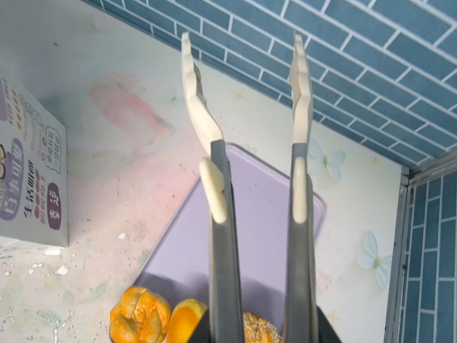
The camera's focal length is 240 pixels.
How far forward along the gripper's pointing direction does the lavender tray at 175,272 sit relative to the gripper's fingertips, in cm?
About 25.7 centimeters.
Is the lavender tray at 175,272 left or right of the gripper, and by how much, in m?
Left 0.146 meters.
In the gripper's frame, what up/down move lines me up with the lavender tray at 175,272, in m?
Down 0.244 meters.
